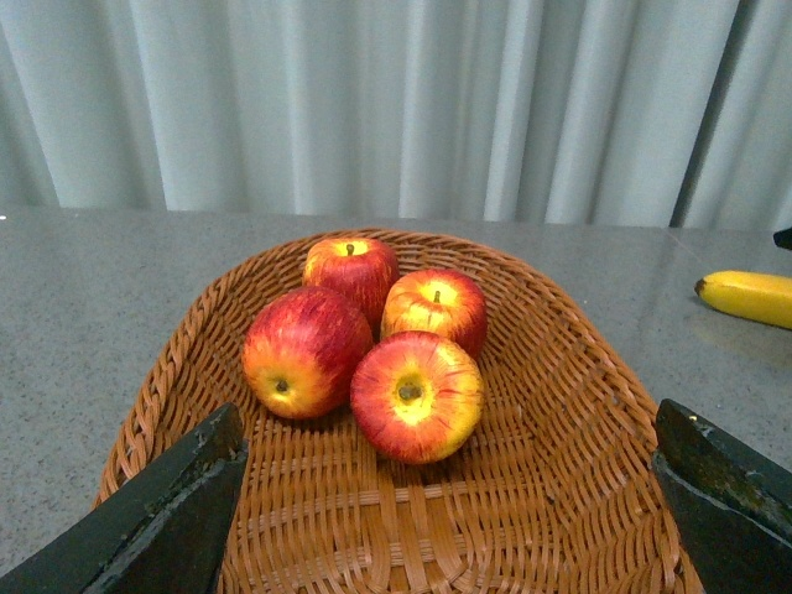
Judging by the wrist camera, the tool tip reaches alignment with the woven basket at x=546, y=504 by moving down.
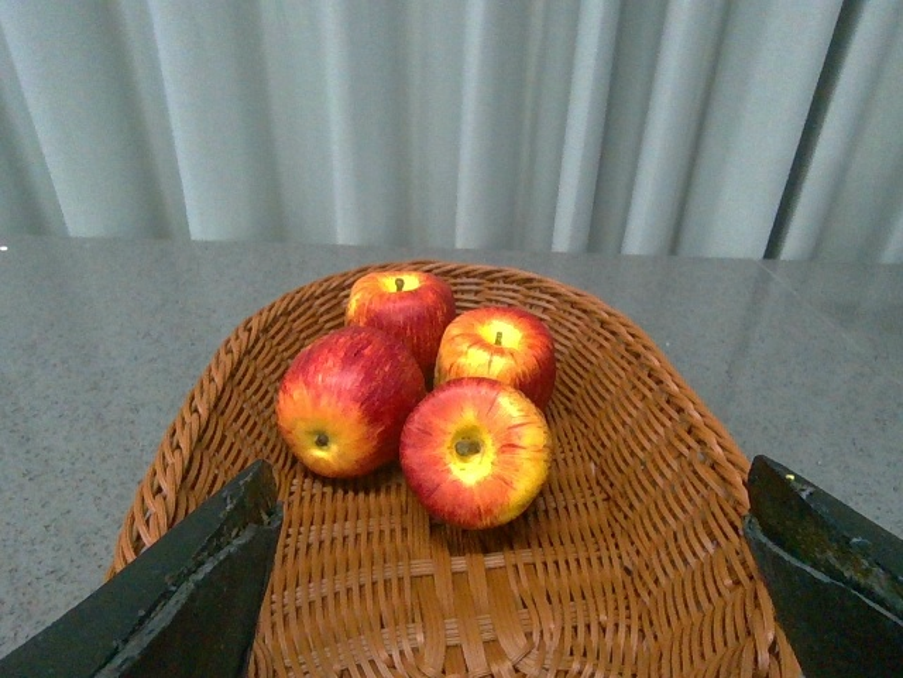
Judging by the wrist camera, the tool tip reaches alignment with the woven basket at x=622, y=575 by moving down.
